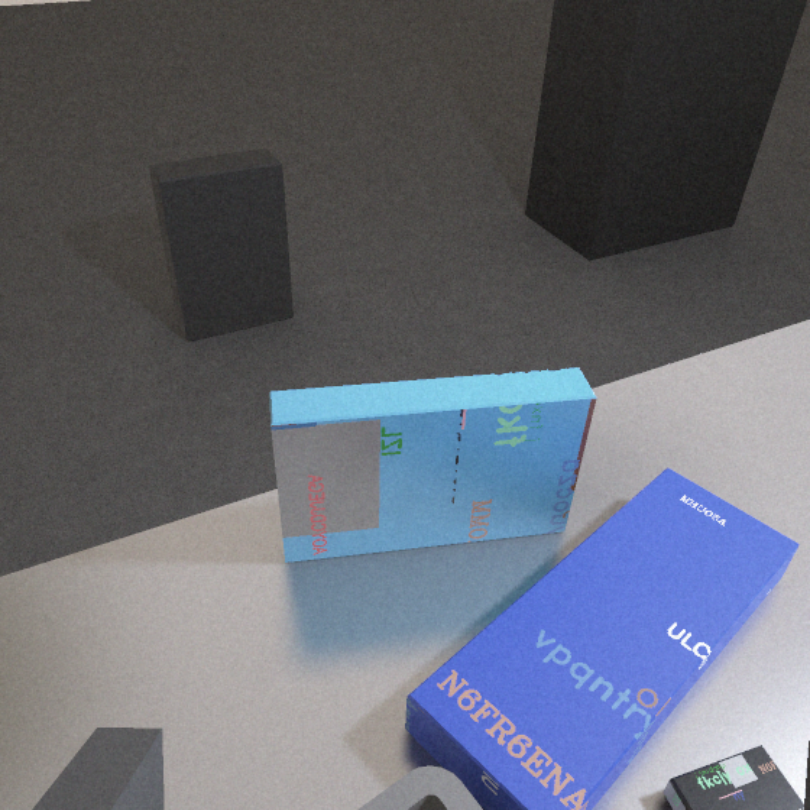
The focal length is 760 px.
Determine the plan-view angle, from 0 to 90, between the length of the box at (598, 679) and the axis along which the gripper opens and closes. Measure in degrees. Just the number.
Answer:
45
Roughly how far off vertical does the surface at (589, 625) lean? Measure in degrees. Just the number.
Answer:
90
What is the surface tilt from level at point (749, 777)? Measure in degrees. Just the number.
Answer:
0
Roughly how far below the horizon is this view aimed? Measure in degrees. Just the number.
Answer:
39
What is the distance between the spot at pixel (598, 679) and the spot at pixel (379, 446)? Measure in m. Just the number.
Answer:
0.113
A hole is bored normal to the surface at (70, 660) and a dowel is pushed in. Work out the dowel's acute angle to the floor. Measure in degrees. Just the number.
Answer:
90
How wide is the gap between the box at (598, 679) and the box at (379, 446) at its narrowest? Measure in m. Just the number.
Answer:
0.018
